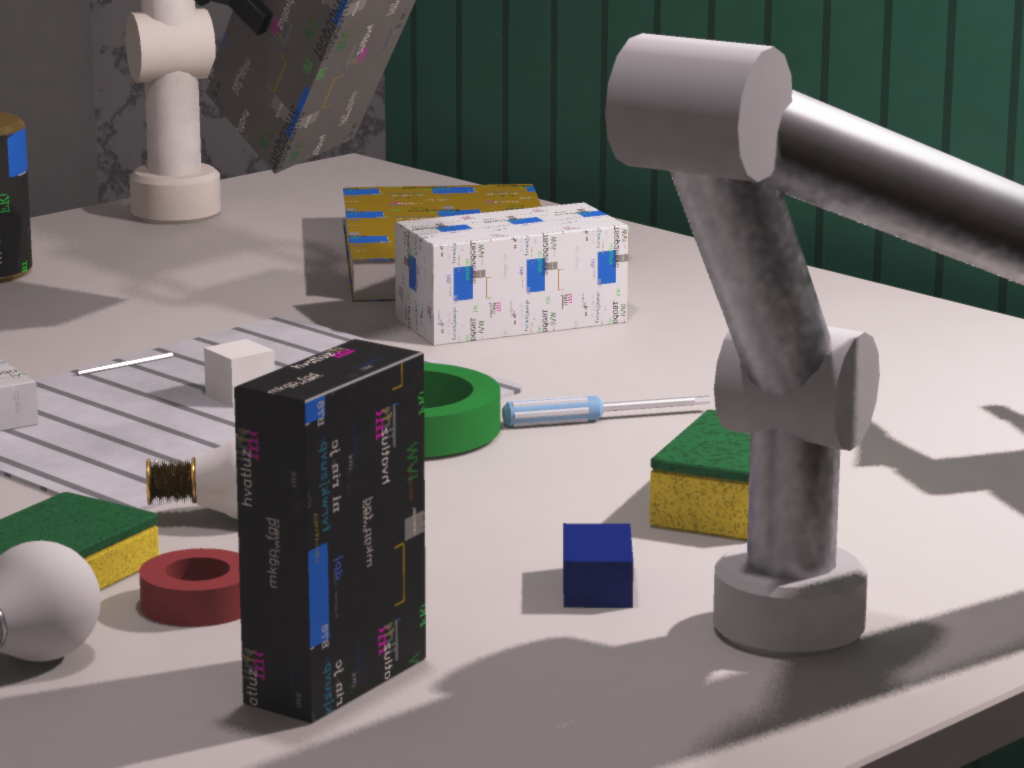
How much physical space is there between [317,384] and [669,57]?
214 mm

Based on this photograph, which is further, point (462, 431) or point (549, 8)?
point (549, 8)

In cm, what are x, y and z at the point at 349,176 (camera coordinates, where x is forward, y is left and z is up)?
(226.7, 13.2, 16.8)

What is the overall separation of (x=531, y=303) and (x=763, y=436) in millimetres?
535

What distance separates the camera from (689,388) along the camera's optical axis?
1.726 m

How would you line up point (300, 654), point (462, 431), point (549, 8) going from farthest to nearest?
point (549, 8)
point (462, 431)
point (300, 654)

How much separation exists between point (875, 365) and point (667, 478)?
0.627ft

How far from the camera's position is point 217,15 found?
538.8 centimetres

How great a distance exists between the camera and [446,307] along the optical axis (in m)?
1.807

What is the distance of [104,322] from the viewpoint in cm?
186.2

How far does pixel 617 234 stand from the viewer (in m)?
1.842

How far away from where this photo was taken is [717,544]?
4.815ft

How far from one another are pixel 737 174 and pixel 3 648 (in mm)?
410

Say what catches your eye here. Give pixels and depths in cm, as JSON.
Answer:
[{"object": "box", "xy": [331, 527], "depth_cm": 123.7}]

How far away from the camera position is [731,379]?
1.304 meters

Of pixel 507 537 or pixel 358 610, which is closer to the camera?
pixel 358 610

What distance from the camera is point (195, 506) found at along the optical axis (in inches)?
59.89

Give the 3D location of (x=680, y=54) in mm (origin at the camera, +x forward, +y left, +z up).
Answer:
(1159, -70, 137)
